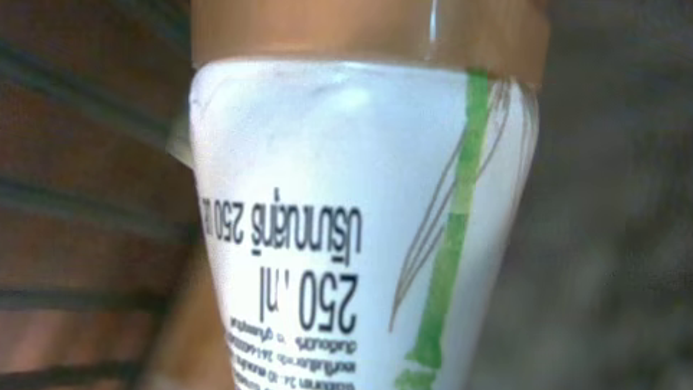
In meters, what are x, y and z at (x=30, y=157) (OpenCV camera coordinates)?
(-0.095, -0.011, 0.140)

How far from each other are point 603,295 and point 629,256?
0.060ft

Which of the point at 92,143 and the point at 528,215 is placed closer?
the point at 92,143

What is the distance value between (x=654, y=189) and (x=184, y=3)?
7.41 inches

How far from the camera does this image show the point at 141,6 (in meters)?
0.147

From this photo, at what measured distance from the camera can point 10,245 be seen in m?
0.148

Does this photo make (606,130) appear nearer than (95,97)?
No

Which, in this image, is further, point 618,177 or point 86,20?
point 618,177

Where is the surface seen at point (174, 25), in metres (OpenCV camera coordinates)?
(-0.058, -0.058, 0.160)

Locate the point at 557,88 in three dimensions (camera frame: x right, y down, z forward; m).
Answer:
(0.090, -0.045, 0.198)

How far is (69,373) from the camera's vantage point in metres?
0.192

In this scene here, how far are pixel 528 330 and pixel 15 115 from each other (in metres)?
0.191

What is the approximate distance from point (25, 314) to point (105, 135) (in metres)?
0.070

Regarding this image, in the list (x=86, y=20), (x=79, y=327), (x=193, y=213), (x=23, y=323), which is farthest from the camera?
(x=193, y=213)

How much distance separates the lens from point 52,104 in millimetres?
139

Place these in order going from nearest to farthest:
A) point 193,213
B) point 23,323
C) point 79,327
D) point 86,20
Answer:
point 86,20 → point 23,323 → point 79,327 → point 193,213

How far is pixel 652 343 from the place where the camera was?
173 millimetres

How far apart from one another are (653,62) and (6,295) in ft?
0.840

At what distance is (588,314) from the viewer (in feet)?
0.592

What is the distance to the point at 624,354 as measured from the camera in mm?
175

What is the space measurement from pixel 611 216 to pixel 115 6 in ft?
0.629

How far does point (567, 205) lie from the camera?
0.622 ft

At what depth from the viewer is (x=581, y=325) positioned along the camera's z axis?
18.1 centimetres
